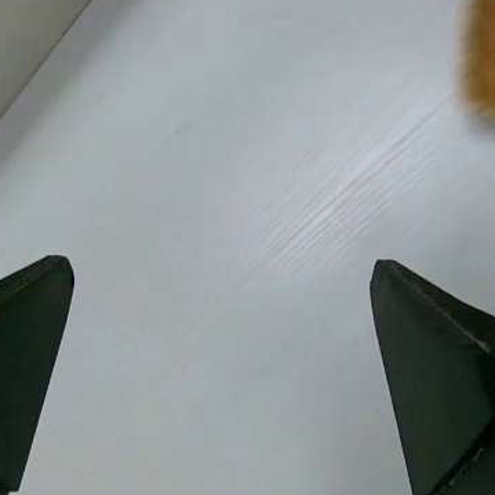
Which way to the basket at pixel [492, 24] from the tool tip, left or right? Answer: right
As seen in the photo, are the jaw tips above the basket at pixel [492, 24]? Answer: no
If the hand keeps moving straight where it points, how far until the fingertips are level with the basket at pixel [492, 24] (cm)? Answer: 23.1 cm
